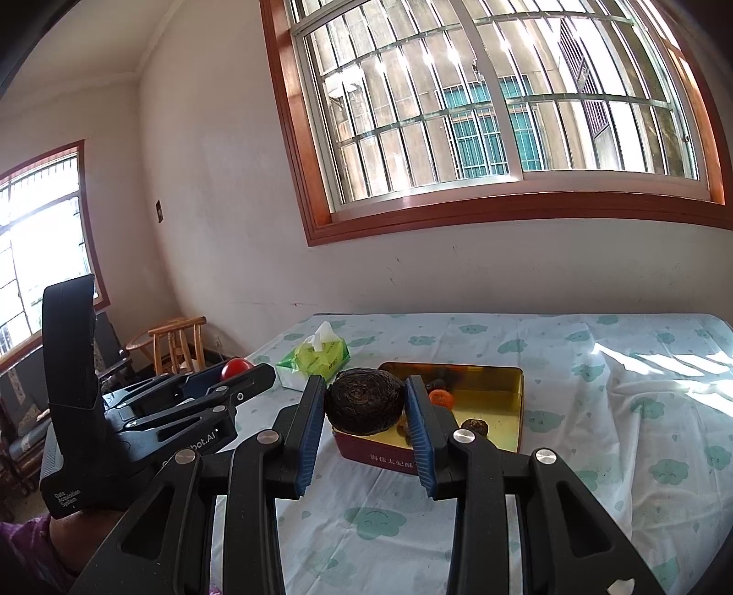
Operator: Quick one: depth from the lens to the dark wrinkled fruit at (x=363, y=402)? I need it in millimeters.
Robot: 111 millimeters
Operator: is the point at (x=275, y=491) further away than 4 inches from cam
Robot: No
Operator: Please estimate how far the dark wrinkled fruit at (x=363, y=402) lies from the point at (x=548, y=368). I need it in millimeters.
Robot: 443 millimeters
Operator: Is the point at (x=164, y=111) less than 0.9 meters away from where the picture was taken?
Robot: No
